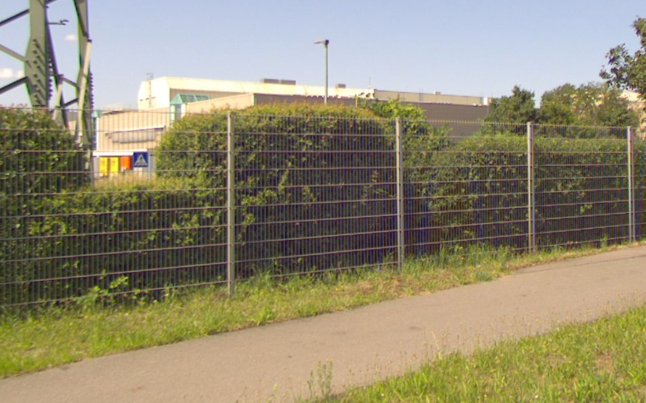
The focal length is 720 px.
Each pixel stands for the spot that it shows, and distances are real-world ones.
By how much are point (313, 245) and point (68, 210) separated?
10.3 ft

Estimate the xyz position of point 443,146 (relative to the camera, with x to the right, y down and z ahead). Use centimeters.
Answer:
(190, -84, 1116)

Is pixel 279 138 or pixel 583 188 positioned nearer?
pixel 279 138

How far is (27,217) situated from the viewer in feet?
25.2

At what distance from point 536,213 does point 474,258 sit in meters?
1.58

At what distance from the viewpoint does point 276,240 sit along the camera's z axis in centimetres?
909

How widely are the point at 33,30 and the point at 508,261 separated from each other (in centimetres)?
703

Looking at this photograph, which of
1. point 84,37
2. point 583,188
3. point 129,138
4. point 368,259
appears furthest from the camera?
point 84,37

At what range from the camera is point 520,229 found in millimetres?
11435

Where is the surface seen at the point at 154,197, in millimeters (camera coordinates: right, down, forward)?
(-1908, -58, 8408)

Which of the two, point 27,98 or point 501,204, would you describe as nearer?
point 27,98

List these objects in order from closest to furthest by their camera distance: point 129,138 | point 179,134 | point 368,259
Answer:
point 129,138 < point 179,134 < point 368,259

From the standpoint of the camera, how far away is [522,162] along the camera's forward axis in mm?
11263

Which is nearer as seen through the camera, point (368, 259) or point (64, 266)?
point (64, 266)

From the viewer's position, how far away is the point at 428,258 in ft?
31.5

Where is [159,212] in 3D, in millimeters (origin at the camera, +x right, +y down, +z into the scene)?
(-1860, 116, 8427)

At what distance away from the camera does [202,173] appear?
28.3 feet

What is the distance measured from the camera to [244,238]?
8.88 metres

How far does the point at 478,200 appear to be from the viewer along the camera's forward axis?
1078cm

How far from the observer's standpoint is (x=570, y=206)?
12.0m

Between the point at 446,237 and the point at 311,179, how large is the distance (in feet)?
7.97

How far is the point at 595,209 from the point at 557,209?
1.03 m

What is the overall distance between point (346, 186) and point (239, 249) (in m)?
1.69
